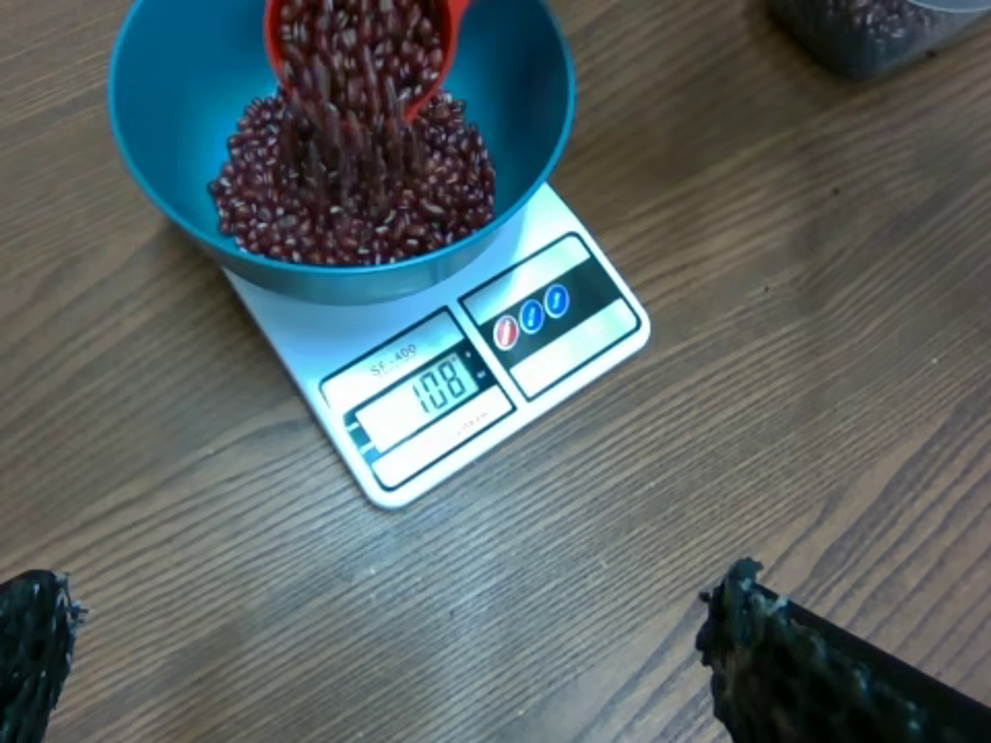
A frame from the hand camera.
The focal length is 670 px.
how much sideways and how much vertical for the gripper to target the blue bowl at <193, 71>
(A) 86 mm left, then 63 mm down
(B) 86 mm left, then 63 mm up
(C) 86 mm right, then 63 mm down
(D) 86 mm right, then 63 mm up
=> (B)
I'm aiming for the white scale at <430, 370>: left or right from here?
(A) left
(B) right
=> (B)
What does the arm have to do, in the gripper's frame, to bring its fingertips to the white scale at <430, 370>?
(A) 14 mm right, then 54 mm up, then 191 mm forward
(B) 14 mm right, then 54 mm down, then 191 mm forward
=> (B)
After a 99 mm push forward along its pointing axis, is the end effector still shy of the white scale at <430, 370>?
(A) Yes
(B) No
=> (A)
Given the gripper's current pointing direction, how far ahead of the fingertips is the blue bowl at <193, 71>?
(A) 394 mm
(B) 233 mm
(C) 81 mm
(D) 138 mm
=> (B)
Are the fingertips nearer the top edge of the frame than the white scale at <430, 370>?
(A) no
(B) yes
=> (A)
